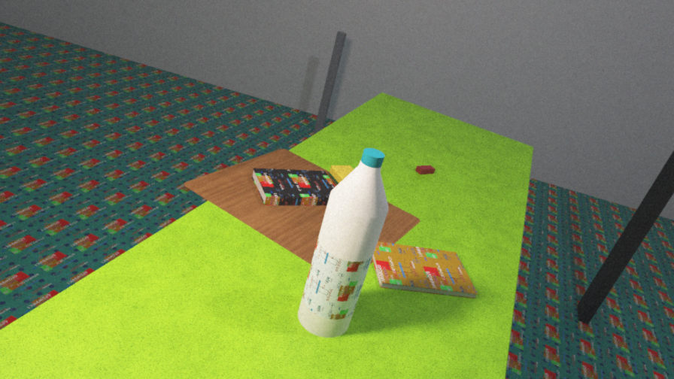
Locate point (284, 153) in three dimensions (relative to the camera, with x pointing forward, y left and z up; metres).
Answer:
(1.343, 0.143, 0.100)

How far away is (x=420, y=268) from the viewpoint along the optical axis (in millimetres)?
994

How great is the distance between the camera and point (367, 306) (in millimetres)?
874

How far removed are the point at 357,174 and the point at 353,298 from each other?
0.204 metres

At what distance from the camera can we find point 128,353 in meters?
0.670

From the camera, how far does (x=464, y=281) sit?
39.07 inches

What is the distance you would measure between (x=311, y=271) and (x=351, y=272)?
0.073 metres

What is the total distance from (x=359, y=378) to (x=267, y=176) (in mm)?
564

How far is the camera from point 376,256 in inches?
39.11

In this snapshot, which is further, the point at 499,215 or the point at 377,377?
the point at 499,215

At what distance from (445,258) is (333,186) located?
31.8 cm

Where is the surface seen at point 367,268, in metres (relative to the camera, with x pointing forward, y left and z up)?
(0.745, -0.046, -0.119)

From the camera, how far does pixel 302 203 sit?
111.8cm

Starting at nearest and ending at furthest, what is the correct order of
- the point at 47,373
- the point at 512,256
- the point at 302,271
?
the point at 47,373 → the point at 302,271 → the point at 512,256

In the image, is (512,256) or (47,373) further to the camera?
(512,256)

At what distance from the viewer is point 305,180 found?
118.2 cm

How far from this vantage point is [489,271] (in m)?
1.073
